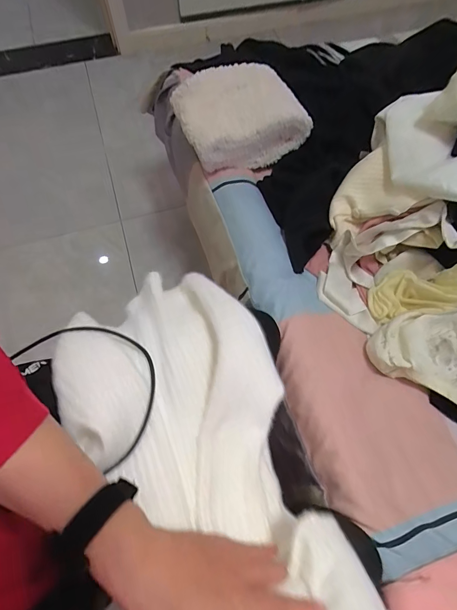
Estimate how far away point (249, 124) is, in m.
0.629
